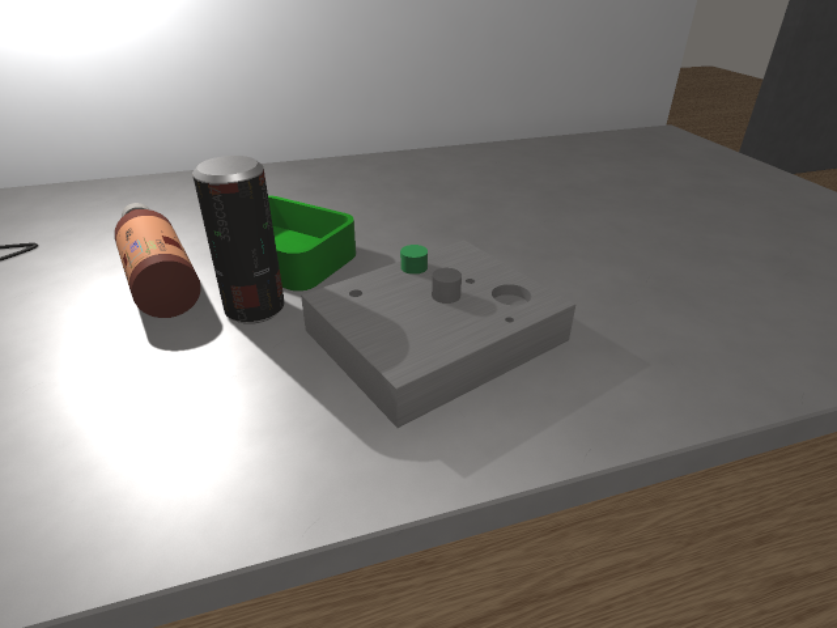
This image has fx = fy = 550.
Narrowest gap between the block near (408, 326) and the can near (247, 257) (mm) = 34
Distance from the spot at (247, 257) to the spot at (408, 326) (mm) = 143
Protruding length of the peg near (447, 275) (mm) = 20
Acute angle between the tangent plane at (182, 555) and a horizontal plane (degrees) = 0
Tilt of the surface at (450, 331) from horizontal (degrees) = 0
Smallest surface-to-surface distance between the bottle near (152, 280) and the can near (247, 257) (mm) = 18
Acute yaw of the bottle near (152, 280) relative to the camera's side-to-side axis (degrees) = 59
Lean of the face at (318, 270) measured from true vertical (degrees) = 0
